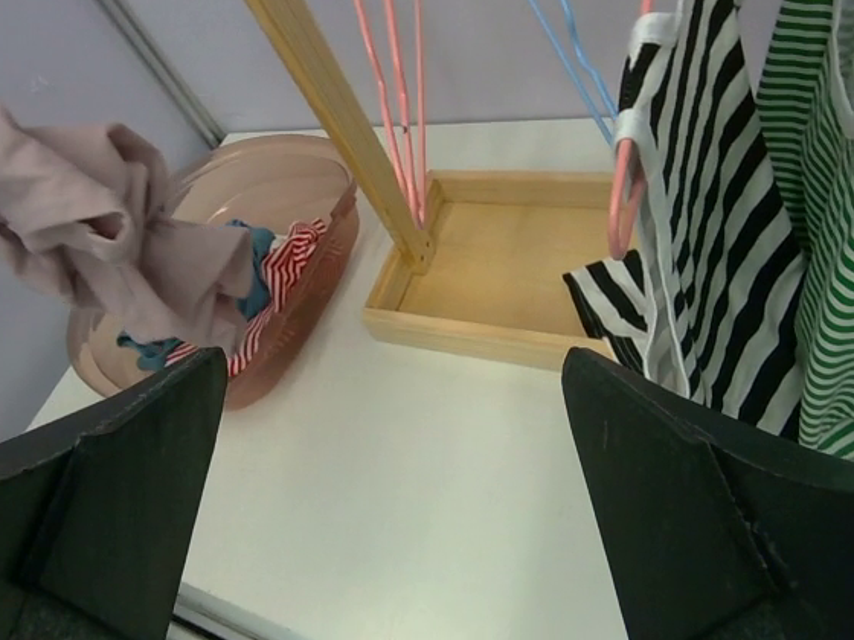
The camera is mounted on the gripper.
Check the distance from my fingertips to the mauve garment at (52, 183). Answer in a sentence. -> The mauve garment at (52, 183) lies roughly 360 millimeters from the fingertips.
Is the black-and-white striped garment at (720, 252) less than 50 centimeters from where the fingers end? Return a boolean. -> True
